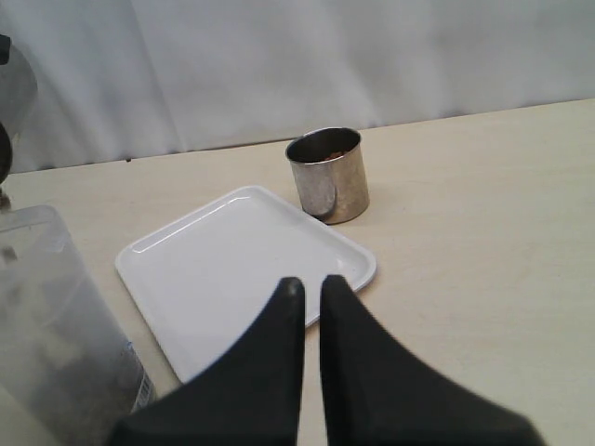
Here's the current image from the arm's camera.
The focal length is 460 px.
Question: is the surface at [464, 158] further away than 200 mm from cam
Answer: yes

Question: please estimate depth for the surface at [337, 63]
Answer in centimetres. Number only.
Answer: 65

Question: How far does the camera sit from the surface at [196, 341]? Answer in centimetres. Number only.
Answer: 39

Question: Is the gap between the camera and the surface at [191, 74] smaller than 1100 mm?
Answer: yes

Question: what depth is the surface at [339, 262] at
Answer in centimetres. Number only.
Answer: 44

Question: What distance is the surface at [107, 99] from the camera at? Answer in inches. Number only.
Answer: 30

